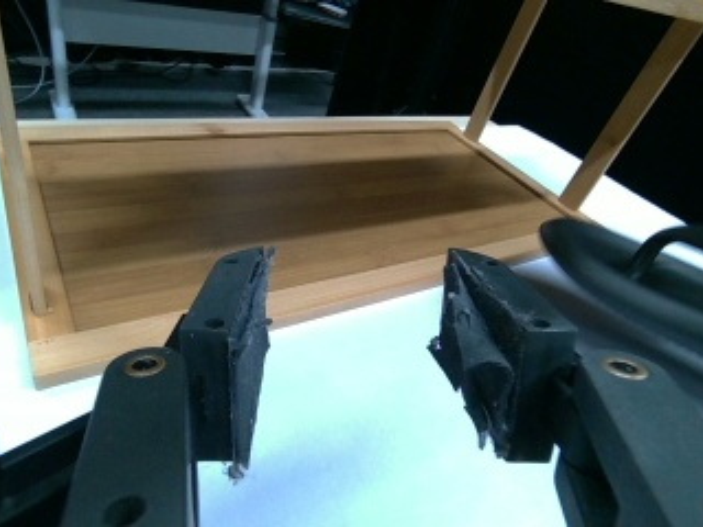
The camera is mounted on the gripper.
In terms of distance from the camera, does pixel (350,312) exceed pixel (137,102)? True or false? false
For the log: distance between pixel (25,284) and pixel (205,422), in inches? 7.7 inches
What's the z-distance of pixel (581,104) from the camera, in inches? 47.1 inches
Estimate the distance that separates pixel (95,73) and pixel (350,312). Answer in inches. 84.0 inches
